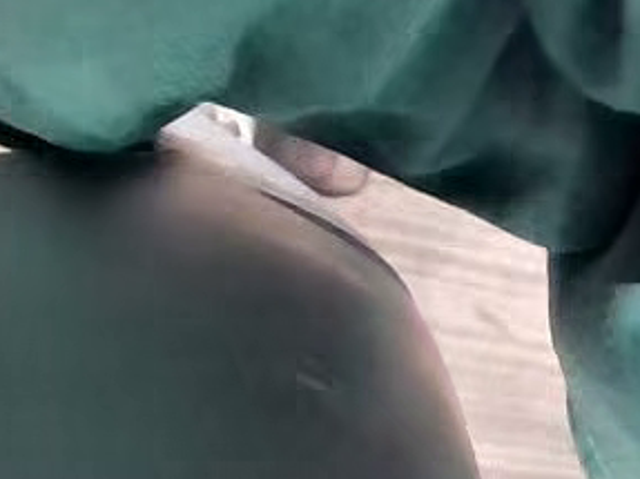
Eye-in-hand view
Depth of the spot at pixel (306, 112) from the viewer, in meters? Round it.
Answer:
About 0.09 m
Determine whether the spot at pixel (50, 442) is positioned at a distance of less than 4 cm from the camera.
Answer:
No
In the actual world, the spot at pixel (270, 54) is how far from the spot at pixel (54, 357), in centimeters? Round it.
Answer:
About 5 cm
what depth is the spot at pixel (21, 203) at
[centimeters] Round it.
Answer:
About 11 cm
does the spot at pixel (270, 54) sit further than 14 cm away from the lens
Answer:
No
